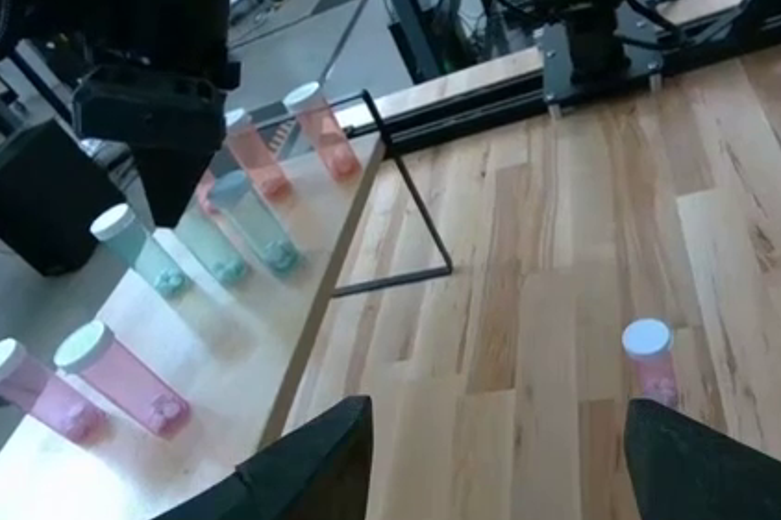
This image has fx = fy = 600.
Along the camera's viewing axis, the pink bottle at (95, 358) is 27.7 centimeters out.
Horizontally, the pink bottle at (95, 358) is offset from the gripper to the left.
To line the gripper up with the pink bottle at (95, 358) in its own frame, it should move 17.9 centimeters to the left and 5.5 centimeters down.
